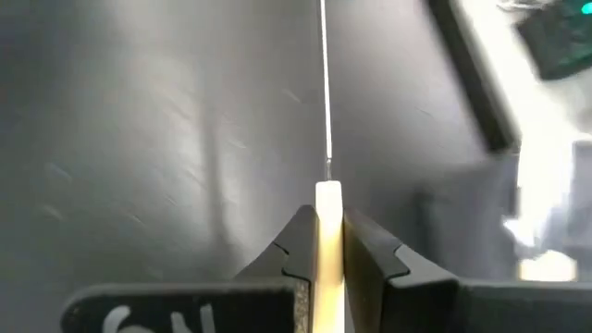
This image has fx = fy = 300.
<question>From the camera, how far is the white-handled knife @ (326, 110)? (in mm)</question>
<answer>239</answer>
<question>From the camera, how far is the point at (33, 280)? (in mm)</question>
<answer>144</answer>
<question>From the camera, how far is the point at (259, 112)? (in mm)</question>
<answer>215</answer>
